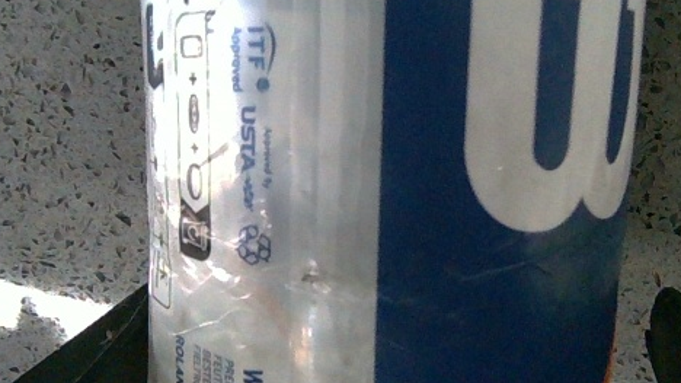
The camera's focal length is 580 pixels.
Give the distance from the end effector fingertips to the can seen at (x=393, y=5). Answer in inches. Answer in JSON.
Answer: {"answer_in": 2.2}
